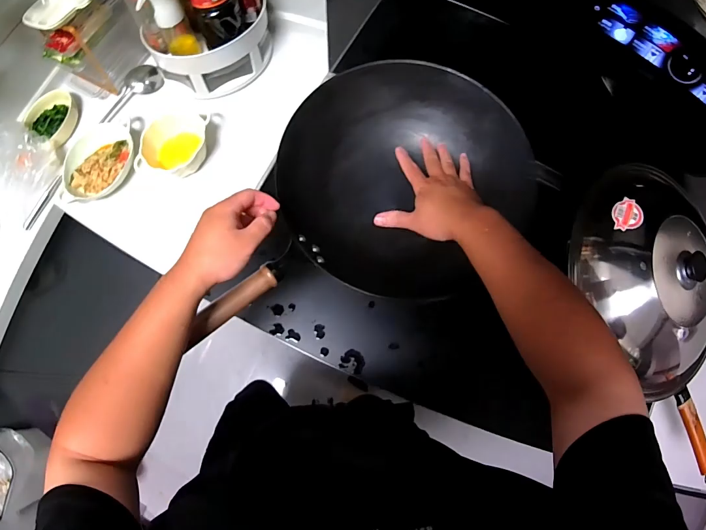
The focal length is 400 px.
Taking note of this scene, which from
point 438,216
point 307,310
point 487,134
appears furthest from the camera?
point 307,310

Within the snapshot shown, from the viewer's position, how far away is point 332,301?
25.48 inches

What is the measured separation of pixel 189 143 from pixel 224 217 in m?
0.394

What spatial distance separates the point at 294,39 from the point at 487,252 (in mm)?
649

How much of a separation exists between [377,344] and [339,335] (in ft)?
0.209

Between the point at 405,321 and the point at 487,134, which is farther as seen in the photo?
the point at 405,321

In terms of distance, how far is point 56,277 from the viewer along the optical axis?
1.180 meters

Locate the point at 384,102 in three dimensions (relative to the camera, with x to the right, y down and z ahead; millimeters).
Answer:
(54, -259, 606)

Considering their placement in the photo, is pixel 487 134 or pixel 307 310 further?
pixel 307 310

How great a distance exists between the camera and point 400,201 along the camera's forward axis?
2.086ft

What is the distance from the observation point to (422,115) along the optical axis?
0.622 m

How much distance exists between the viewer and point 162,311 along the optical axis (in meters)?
0.338

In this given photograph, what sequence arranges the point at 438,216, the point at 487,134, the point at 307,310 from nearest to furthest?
1. the point at 438,216
2. the point at 487,134
3. the point at 307,310

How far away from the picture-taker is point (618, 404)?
0.263 meters

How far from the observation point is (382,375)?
64.3cm

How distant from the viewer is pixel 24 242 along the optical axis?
632 millimetres

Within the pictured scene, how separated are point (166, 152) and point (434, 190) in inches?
20.04

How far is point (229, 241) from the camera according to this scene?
1.246 feet

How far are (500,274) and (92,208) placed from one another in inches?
28.82

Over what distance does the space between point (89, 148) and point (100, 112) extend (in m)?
0.125

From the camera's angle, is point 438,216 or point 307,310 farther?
point 307,310

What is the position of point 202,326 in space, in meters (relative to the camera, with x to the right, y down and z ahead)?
(-0.170, 0.073, 0.432)

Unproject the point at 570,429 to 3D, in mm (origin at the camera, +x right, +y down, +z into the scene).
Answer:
(187, 145, 288)
